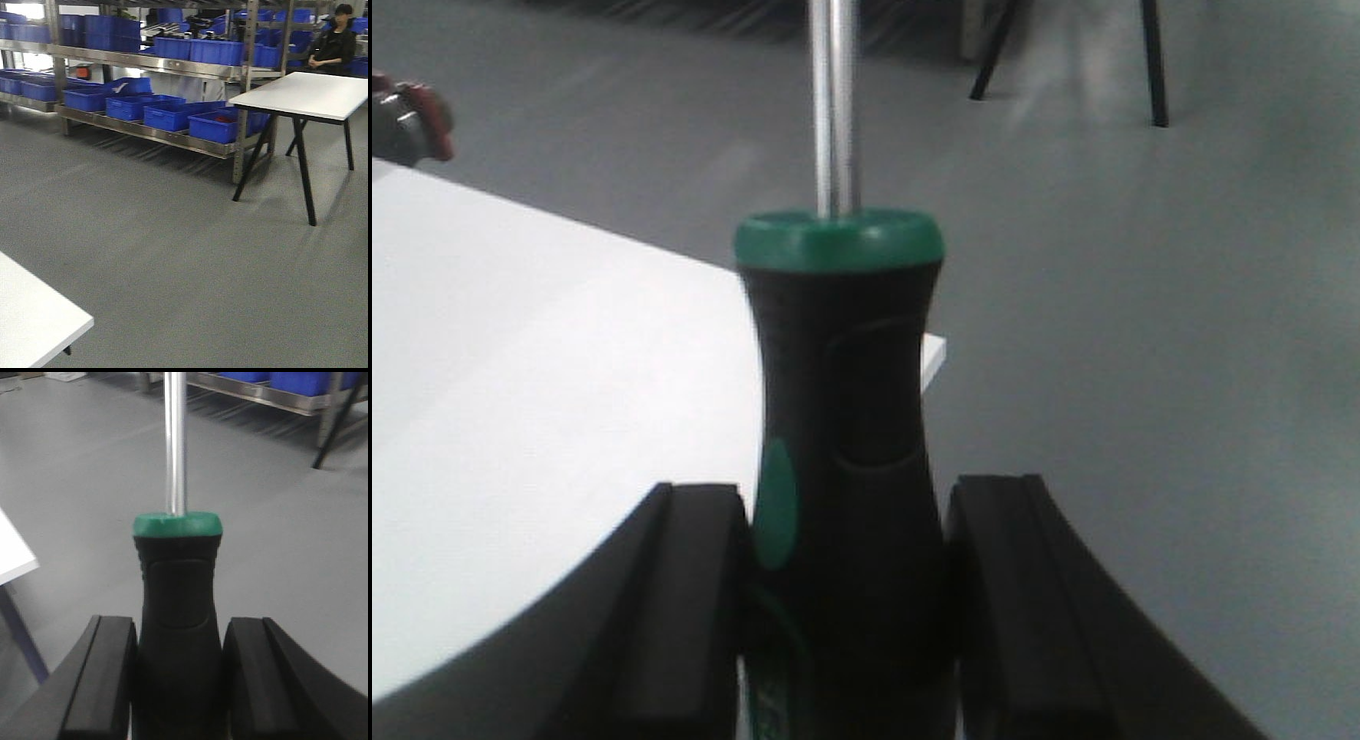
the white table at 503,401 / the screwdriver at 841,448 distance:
53.2cm
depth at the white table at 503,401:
56.4cm
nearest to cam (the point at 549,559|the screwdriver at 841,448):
the screwdriver at 841,448
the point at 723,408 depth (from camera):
54.8cm
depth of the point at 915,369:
10.2cm
